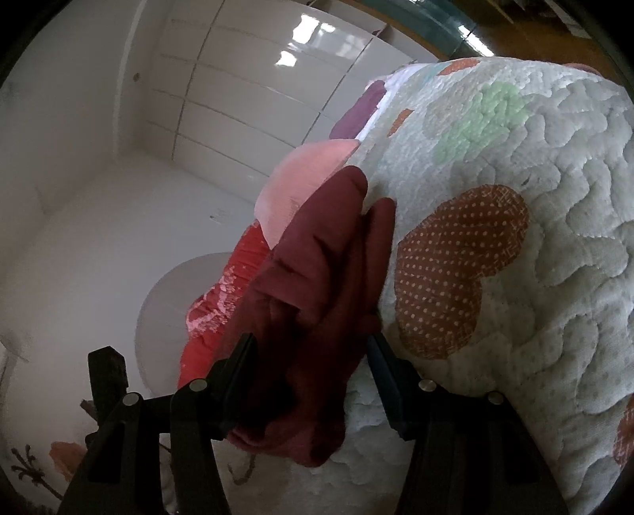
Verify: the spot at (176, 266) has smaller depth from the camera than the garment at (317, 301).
No.
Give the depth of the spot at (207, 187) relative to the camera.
The spot at (207, 187) sits about 238.2 centimetres away.
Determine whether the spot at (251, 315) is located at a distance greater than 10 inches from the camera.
No.
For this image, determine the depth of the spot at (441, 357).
Somewhere near 9.1 centimetres.
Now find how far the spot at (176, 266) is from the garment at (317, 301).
About 198.0 centimetres apart.
